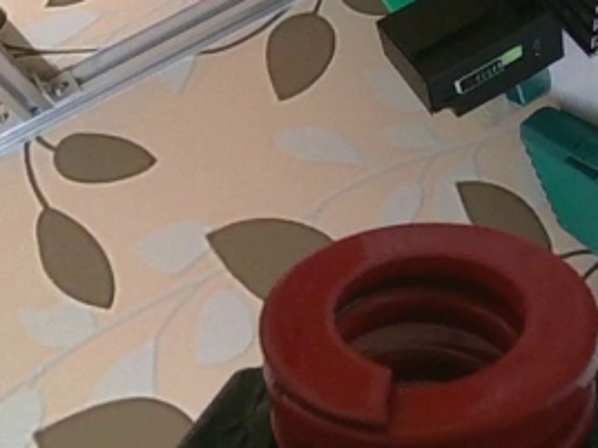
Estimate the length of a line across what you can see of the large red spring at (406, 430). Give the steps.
True size ~ 2.8 cm
Opposite edges: (275, 430), (587, 430)
Size in pixels = 587 - 275 = 312 px
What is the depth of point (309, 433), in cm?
7.3
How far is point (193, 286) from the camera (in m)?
0.788
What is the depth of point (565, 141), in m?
0.695
